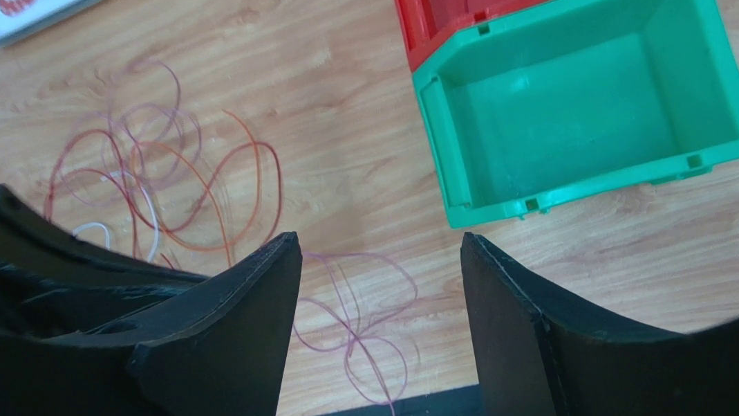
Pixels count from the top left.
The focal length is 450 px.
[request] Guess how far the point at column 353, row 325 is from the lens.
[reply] 0.370 meters
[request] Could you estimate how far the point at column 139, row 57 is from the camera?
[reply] 0.445 meters
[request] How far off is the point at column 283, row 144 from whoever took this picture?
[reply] 0.396 meters
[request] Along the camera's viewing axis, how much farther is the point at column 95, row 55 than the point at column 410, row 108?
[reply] 0.096 meters
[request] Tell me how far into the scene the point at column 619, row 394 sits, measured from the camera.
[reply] 0.053 meters
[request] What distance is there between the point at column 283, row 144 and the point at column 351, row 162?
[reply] 0.066 meters
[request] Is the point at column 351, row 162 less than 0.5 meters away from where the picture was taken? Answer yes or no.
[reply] Yes
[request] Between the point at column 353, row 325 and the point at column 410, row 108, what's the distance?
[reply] 0.185 meters
